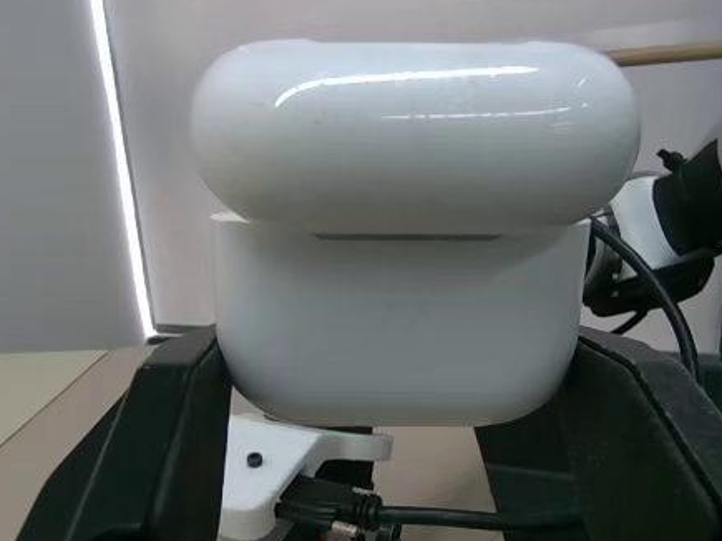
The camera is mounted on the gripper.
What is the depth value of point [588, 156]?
7.1 cm
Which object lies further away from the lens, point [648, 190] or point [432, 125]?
Point [648, 190]
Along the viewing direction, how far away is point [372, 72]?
7.1 cm
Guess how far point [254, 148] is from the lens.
7.1 cm
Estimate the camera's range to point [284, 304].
8.4 cm
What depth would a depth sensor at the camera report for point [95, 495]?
6.1 cm
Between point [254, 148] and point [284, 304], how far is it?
2.2 cm
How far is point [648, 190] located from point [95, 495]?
35.1 cm
